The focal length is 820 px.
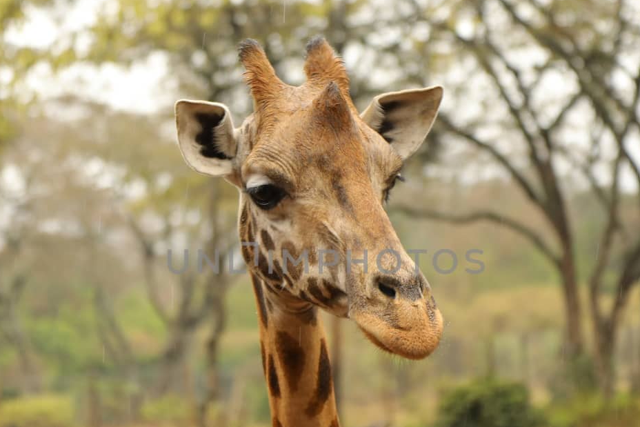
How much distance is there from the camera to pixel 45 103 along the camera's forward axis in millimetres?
17963

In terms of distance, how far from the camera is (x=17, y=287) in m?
28.9

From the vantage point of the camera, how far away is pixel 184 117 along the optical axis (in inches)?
104

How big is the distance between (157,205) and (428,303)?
13756 millimetres

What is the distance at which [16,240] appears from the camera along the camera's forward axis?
88.3 feet

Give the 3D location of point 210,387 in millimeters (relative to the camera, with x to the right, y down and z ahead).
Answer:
(-1694, 2694, 12644)

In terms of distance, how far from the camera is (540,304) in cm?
3508

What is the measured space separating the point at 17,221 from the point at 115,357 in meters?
9.12

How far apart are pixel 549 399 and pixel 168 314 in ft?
57.9

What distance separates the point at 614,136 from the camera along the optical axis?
13082mm

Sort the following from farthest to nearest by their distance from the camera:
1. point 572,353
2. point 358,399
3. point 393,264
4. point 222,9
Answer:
point 358,399
point 572,353
point 222,9
point 393,264

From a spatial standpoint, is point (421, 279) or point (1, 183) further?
point (1, 183)

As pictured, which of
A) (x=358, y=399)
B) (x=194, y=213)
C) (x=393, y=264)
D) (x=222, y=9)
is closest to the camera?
(x=393, y=264)

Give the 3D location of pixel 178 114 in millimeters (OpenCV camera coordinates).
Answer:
(-451, -315, 2644)

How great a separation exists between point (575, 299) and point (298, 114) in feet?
41.0

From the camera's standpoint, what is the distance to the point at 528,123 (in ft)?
52.9

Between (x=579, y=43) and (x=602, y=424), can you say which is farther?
(x=579, y=43)

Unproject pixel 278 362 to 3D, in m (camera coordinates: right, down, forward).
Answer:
(-0.14, 0.51, 2.77)

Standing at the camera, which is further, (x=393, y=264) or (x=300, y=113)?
(x=300, y=113)

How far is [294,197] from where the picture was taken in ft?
7.93

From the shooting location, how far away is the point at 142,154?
21.3m

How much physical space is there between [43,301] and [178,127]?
32.9 meters

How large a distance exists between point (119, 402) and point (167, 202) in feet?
39.6
